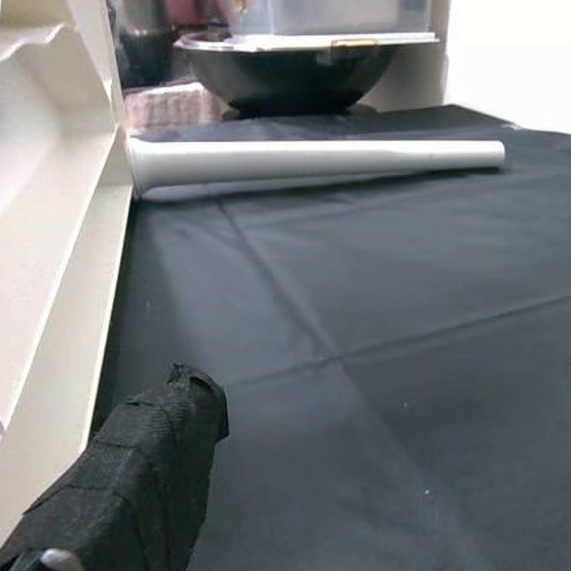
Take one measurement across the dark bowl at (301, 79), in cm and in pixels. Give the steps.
Actual size ≈ 29.9 cm
Endpoints: (194, 72), (375, 84)
Apparent size = sqrt((375 - 194)^2 + (84 - 72)^2) = 181 px
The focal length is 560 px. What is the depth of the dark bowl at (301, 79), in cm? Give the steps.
Depth = focal length * actual size / apparent size = 560 * 29.9 / 181 = 92.5 cm
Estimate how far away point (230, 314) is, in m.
0.365
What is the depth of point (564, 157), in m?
0.701
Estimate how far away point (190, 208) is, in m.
0.532
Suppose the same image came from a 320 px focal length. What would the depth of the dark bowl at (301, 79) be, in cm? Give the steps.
Depth = focal length * actual size / apparent size = 320 * 29.9 / 181 = 52.9 cm
